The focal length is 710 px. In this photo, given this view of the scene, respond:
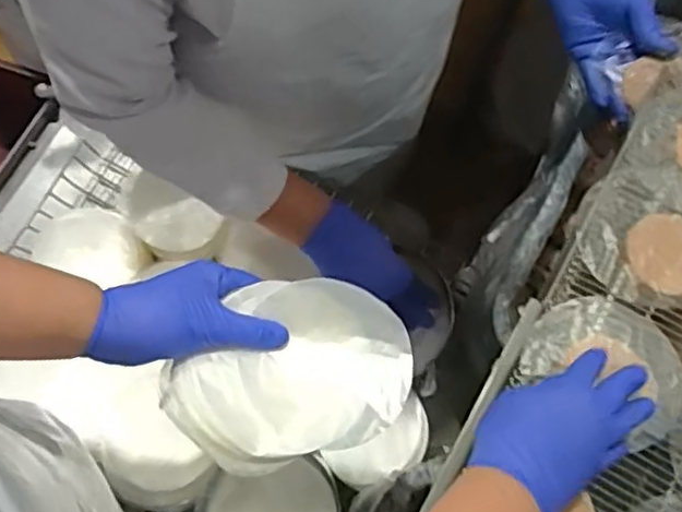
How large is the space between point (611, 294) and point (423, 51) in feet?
0.938

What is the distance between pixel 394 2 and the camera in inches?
22.23

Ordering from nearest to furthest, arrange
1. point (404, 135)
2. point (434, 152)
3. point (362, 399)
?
point (362, 399) < point (404, 135) < point (434, 152)

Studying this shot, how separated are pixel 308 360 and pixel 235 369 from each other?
5.3 centimetres

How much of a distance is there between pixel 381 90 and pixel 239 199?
0.603 ft

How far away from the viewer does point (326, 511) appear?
71.6 centimetres

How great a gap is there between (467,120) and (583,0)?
35.10 inches

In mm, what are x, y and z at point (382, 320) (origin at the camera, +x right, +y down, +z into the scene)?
(28, 45, 497)

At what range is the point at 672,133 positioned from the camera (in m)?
0.634

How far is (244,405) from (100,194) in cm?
53.8

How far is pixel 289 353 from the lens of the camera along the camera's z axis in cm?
50.5

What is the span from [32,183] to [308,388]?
60.1cm

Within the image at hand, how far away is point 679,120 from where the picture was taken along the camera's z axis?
0.639m

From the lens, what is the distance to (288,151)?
2.636 feet

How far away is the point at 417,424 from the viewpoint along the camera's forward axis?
77.7 cm

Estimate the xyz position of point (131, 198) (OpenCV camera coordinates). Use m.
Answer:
(-0.258, -0.071, 0.852)

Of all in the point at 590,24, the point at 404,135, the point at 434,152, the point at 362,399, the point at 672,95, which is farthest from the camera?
the point at 434,152

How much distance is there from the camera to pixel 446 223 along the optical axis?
5.843 feet

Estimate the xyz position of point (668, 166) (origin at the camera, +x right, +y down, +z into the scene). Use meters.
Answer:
(0.278, -0.077, 0.618)

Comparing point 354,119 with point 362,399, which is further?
point 354,119

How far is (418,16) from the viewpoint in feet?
2.019

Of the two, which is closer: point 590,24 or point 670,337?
point 670,337

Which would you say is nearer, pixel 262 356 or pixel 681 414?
pixel 262 356
